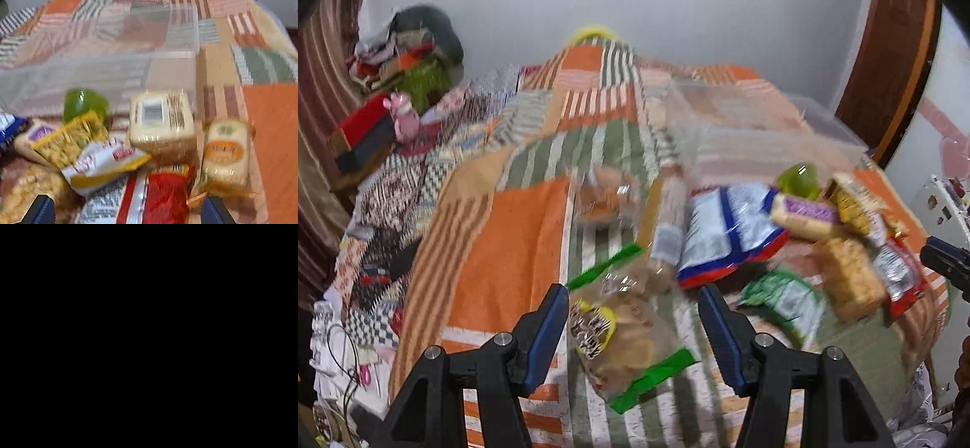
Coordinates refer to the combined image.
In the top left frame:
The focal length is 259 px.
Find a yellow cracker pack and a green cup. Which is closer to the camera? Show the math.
Yellow cracker pack: pixel (161, 121), depth: about 19.0 cm
Green cup: pixel (84, 105), depth: about 23.9 cm
Compare the depths: 19.0 < 23.9
Closer: yellow cracker pack
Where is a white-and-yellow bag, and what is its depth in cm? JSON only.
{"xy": [105, 163], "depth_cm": 17.4}
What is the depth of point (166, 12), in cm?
32.0
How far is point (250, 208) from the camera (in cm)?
16.8
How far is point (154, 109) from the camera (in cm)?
19.9
